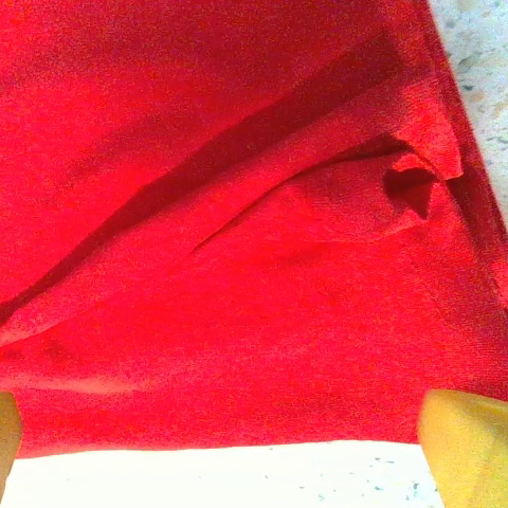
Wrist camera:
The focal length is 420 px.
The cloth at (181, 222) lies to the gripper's left.
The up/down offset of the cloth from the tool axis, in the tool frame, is 2 centimetres up.
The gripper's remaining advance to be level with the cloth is 6 centimetres.
